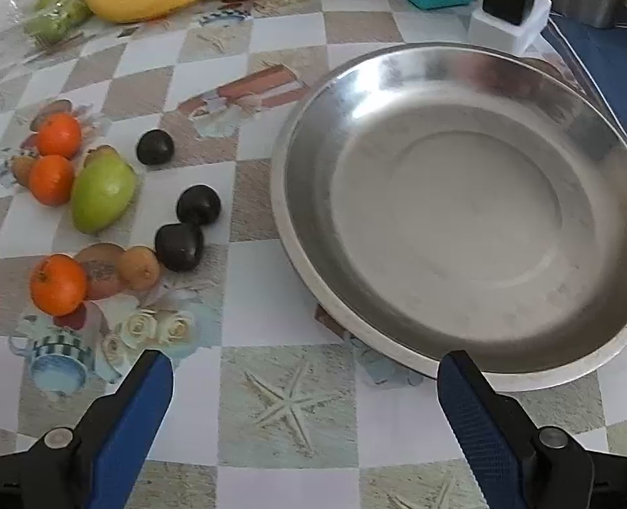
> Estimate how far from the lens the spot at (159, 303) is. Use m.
Approximately 0.21 meters.
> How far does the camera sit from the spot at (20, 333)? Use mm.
Estimated at 209 millimeters.
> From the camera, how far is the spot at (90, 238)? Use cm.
The spot at (90, 238) sits about 24 centimeters away.
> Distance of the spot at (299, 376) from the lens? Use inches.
It's roughly 7 inches from the lens.
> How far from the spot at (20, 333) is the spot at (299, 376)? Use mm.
About 182 millimeters, straight-line.
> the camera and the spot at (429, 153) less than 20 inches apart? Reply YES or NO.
YES
